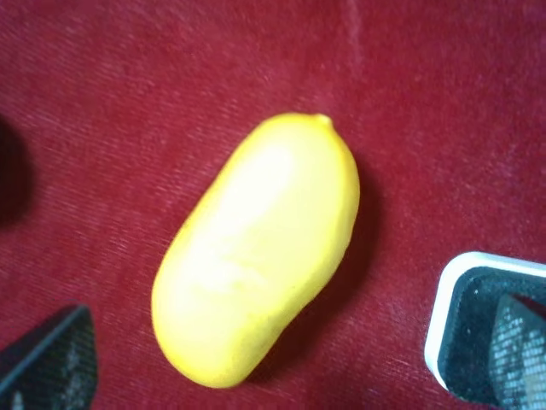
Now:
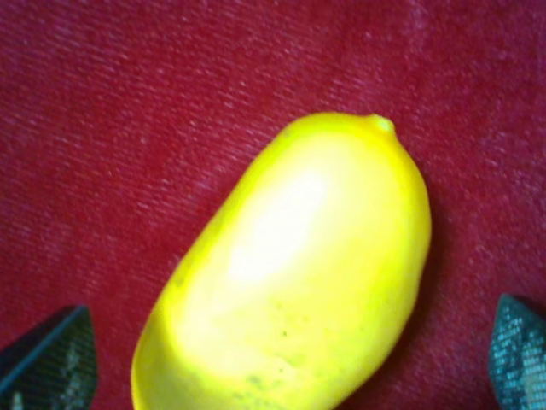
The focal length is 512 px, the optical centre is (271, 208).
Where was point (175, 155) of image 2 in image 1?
[185, 151]
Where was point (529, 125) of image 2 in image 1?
[438, 126]
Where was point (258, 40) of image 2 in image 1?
[246, 70]
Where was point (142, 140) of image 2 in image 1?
[161, 141]
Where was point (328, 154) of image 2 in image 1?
[288, 136]
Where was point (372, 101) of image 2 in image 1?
[326, 111]
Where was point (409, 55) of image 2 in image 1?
[352, 79]
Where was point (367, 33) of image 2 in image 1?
[322, 65]
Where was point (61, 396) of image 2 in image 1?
on the gripper
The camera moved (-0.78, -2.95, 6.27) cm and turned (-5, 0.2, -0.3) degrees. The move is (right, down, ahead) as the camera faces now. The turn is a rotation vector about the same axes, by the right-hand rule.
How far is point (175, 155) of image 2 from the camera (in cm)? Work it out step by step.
Same point in image 1: (185, 151)
Lens distortion: small
Without the rotation = (185, 151) rotated by (5, -0.2, 0.3) degrees = (182, 105)
Parallax in y = 105 - 155 = -50 px
Pixels from centre = 105 - 208 = -103 px
Depth = (focal length * move down - pixels from centre * move ahead) / parallax = (512 * (-2.95) - (-103) * 6.27) / (-50) = (-1510.4 - (-645.81)) / (-50) = -864.59 / (-50) = 17.3 cm
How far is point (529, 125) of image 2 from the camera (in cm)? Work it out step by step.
Same point in image 1: (438, 126)
Lens distortion: small
Without the rotation = (438, 126) rotated by (5, -0.2, 0.3) degrees = (440, 80)
Parallax in x = 440 - 529 = -89 px
Pixels from centre = 440 - 271 = 169 px
Depth = (focal length * move right - pixels from centre * move ahead) / parallax = (512 * (-0.78) - 169 * 6.27) / (-89) = (-399.36 - 1059.63) / (-89) = -1458.99 / (-89) = 16.4 cm
